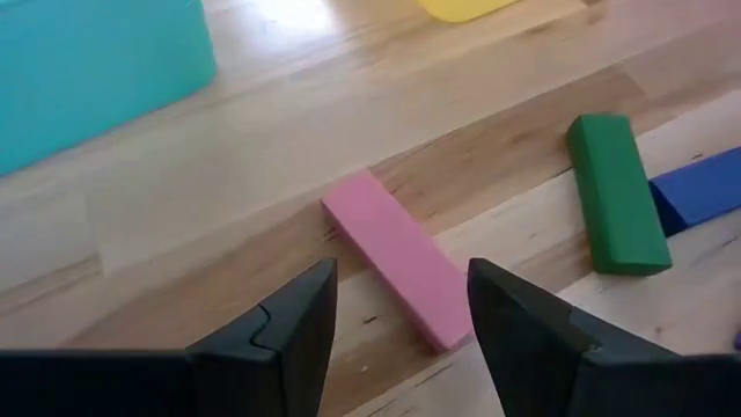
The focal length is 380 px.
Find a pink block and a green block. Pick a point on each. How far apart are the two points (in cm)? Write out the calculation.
Pink block: at (420, 273), depth ≈ 14.8 cm
Green block: at (621, 216), depth ≈ 15.6 cm
Difference across the image ≈ 8.8 cm
Depth difference = 15.6 - 14.8 = 0.8 cm
Distance = √(difference across the image² + depth difference²) = √(8.8² + 0.8²) = 8.8 cm
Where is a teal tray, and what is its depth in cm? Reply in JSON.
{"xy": [104, 58], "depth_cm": 15.6}
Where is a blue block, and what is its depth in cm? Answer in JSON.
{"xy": [696, 191], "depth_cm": 16.3}
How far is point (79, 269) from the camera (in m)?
0.158
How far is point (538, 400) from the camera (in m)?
0.071
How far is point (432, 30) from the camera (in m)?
0.219
